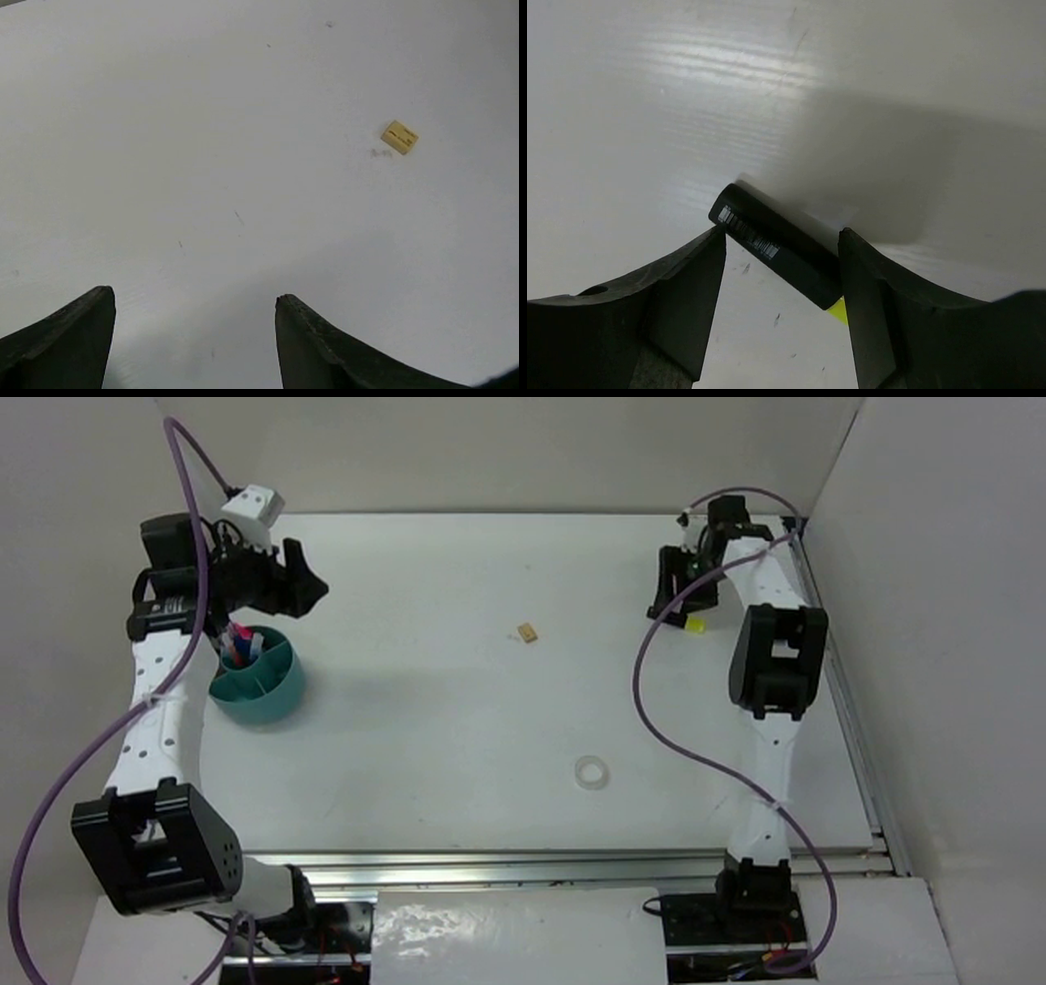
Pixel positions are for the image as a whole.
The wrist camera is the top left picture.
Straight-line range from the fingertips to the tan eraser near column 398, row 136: 40.0 centimeters.
